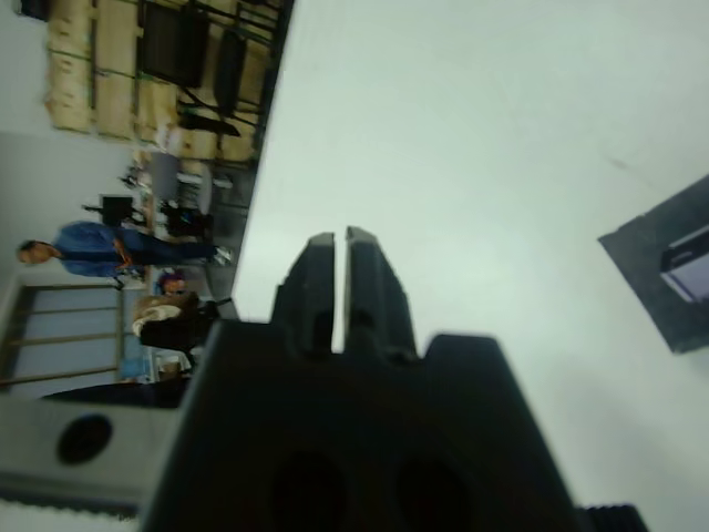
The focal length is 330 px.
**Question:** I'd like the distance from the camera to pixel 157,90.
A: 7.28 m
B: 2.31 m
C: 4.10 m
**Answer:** B

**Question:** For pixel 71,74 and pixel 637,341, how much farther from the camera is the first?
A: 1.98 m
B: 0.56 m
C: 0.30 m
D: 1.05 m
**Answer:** A

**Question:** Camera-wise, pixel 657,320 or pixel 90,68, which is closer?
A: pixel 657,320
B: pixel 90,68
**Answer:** A

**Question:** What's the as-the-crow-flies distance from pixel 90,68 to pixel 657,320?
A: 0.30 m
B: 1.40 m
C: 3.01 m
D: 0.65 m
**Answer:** C

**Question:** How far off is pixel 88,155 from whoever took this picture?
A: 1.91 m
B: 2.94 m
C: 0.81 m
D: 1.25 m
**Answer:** B

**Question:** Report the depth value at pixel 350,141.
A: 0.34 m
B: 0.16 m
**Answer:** A

